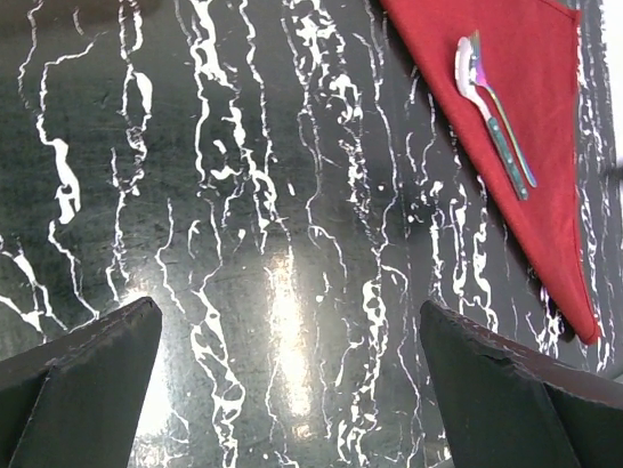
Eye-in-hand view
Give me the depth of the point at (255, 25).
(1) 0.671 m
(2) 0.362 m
(2)
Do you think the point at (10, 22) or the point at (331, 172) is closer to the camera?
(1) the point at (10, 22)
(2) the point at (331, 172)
(1)
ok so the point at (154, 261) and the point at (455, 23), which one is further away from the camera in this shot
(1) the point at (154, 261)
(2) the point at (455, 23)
(2)
